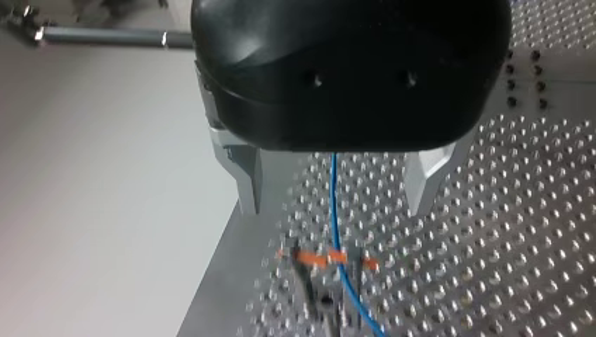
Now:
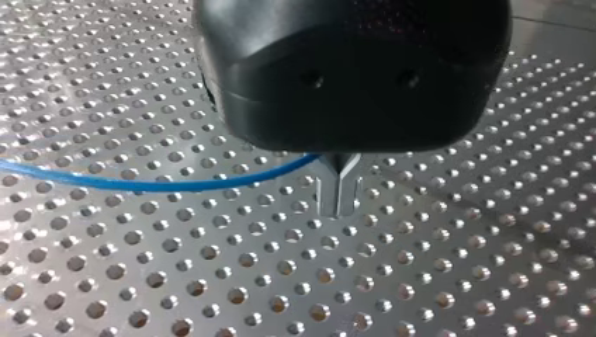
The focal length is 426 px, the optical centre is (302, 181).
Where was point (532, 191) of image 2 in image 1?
out of view
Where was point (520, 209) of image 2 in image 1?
out of view
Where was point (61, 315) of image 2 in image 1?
out of view
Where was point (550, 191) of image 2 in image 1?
out of view
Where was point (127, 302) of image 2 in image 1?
out of view
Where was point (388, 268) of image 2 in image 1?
out of view
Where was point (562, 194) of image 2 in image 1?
out of view
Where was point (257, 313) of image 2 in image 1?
out of view
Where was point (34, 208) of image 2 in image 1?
out of view
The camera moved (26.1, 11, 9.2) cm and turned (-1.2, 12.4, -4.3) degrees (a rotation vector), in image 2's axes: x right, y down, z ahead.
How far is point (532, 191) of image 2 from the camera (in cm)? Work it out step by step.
In image 1: out of view, so can't triangulate
Estimated depth ≈ 26.1 cm
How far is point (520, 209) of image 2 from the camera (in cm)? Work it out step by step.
In image 1: out of view, so can't triangulate
Estimated depth ≈ 25.0 cm
